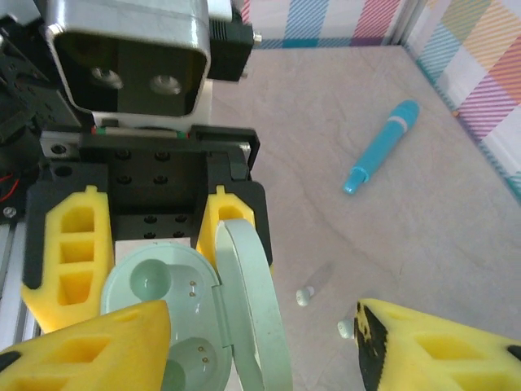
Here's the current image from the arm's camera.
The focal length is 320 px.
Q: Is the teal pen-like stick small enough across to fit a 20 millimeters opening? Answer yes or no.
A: No
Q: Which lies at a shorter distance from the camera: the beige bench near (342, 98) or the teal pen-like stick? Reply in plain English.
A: The teal pen-like stick is closest.
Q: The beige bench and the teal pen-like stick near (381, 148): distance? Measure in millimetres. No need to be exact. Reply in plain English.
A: Roughly 160 millimeters in a straight line.
